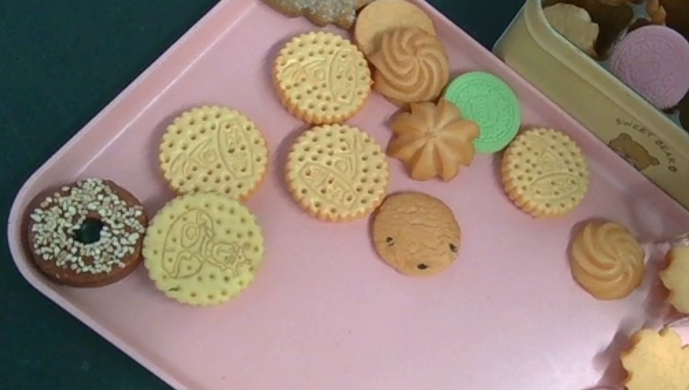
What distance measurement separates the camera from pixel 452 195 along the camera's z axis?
29.6 centimetres

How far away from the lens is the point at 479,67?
1.034ft

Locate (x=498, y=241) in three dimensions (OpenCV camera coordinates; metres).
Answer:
(0.078, 0.023, 0.292)

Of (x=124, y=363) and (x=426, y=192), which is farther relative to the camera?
(x=426, y=192)

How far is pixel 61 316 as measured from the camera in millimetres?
260

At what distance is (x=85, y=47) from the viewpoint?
0.29 meters

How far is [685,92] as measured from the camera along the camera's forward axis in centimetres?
29.6

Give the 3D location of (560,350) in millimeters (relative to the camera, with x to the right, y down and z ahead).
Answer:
(106, 77, 280)

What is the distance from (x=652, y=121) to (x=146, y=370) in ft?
0.84

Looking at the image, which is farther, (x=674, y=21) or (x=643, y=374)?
(x=674, y=21)

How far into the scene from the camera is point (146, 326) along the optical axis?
259 mm

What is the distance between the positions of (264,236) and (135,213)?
54 mm

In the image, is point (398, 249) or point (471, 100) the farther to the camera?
point (471, 100)

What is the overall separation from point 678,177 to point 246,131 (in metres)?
0.22

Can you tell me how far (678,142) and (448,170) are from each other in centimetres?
11.5

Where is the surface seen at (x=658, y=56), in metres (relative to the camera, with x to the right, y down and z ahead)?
(0.159, -0.071, 0.287)

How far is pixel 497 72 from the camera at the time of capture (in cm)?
31.3

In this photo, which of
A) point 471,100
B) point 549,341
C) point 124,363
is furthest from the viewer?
point 471,100

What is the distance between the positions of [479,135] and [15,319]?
0.718ft

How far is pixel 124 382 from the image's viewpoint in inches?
10.04

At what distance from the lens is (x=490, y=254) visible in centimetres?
28.9

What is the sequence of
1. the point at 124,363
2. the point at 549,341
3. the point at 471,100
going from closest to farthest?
the point at 124,363 < the point at 549,341 < the point at 471,100

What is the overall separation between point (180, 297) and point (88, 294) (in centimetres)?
3.7
